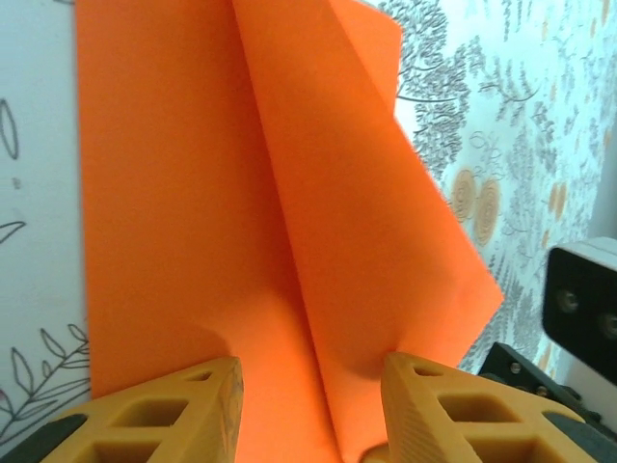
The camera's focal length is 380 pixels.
What distance is there between point (x=557, y=205) and point (x=259, y=271) in meters? Return JSON.
Answer: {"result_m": 0.375}
What distance is there between point (x=454, y=188) and point (x=590, y=358) in meters? Return JSON.
Answer: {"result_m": 0.086}
What distance is there between point (x=232, y=35) and point (x=150, y=69) in meters? Return JSON.
Answer: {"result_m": 0.021}
Can you tell how much farther the camera is from point (x=454, y=188) than from point (x=54, y=291) in meters? Return JSON.
Answer: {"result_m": 0.115}
